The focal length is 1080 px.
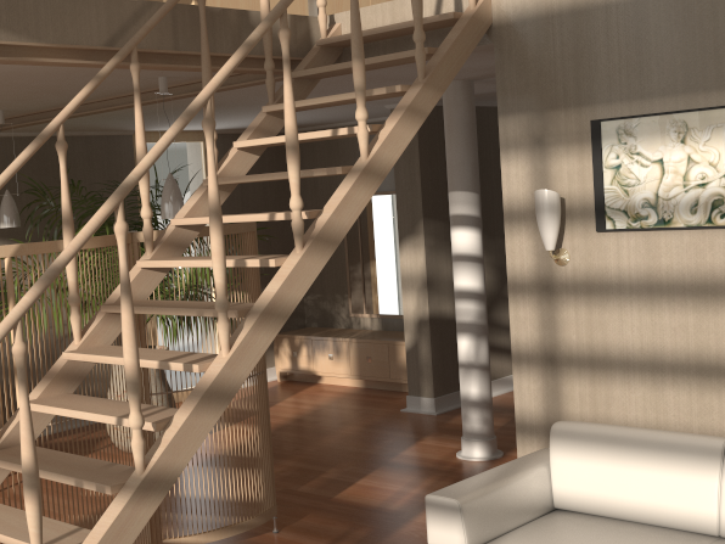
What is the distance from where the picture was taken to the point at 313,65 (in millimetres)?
5527

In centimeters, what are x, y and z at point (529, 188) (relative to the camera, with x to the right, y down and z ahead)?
(77, -39, 506)

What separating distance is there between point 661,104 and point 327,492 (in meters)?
3.03

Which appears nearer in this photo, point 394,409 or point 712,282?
point 712,282

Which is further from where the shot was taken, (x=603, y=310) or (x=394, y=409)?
(x=394, y=409)

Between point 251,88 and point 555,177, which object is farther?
point 251,88

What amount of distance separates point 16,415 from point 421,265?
456cm

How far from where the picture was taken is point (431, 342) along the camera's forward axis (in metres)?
8.40

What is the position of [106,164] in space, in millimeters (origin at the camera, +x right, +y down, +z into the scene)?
(-2141, -897, 8882)

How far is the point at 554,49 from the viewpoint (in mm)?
4911

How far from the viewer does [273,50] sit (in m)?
5.50

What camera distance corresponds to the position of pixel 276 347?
10215mm

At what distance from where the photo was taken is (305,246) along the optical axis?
164 inches

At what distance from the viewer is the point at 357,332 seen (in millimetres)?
9953

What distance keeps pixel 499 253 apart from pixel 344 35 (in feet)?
13.2

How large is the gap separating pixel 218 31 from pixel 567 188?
1.82 metres

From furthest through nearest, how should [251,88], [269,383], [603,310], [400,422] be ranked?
[269,383], [400,422], [251,88], [603,310]

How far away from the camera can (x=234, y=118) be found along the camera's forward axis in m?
8.54

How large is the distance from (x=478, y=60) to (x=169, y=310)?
243 centimetres

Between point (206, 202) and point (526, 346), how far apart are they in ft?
5.40

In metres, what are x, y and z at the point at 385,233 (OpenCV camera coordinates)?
(0.20, -0.36, 9.94)

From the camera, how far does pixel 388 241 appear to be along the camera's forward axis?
992cm

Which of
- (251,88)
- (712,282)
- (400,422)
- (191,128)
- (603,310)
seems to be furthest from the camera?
(191,128)
